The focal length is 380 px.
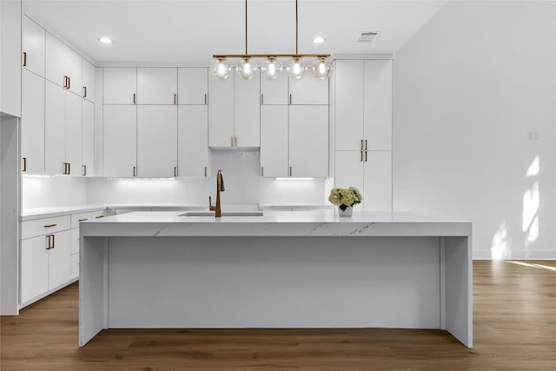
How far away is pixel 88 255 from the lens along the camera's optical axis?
2670 mm

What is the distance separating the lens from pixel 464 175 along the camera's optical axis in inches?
231

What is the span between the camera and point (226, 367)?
92.2 inches

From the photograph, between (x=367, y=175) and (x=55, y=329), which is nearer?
(x=55, y=329)

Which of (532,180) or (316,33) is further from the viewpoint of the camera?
(532,180)

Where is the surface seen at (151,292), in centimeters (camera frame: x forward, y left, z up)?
(294, 98, -83)

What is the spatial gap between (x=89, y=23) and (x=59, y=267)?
8.54 ft

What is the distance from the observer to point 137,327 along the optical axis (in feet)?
9.68

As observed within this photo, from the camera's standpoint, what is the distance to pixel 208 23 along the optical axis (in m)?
4.06

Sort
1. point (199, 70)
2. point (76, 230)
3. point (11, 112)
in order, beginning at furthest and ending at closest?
point (199, 70) > point (76, 230) > point (11, 112)

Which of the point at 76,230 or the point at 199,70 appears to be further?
the point at 199,70

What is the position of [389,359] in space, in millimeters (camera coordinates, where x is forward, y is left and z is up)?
(2459, -724, -1127)

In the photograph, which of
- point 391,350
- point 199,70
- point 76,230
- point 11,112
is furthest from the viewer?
point 199,70

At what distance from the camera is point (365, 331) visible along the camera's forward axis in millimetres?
2910

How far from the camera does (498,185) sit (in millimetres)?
5883

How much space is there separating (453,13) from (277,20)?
11.3 ft

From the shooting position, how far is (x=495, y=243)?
19.3 feet

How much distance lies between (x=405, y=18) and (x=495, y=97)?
2804 millimetres

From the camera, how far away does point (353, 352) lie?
2551 millimetres

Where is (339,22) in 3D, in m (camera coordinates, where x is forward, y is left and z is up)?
(4.02, -0.65, 1.73)

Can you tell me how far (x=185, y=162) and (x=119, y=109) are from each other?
1.17m

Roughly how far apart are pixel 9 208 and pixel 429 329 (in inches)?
146

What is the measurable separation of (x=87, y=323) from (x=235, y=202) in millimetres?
3216
